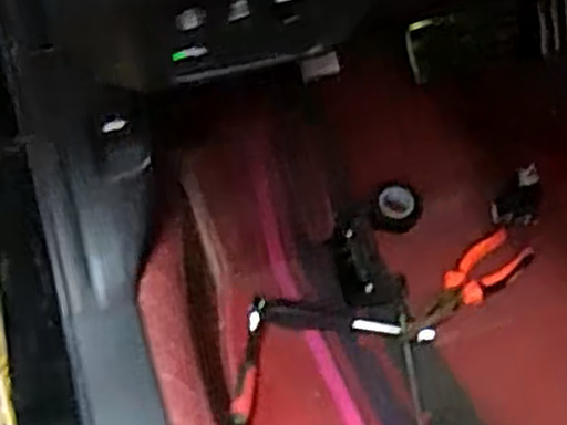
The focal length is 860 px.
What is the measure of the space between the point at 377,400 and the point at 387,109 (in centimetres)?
31.3

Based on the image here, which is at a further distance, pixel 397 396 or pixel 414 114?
pixel 414 114

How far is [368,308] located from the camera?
876 millimetres

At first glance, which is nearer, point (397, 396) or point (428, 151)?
point (397, 396)

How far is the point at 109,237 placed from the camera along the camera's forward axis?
2.387ft

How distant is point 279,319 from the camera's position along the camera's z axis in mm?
873

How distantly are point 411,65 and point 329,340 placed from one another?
11.77 inches

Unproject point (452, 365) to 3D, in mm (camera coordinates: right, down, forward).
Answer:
(164, 150, 843)

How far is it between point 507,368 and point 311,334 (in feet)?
0.625

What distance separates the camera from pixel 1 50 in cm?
71.4

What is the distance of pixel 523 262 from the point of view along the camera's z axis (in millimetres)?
903

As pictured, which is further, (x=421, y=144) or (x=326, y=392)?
(x=421, y=144)

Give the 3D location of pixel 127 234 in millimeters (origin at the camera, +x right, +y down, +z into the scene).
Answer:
(-136, 19, 751)

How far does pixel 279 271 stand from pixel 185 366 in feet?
0.679

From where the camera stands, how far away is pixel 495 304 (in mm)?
884

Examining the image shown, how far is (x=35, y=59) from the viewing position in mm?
727

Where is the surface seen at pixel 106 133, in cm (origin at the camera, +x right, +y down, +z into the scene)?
(-15.0, -6.7, 73.2)

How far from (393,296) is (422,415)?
13.1 centimetres

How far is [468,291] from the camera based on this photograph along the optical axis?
887 millimetres

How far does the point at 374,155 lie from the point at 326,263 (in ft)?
0.455

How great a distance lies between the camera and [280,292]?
89.2 centimetres
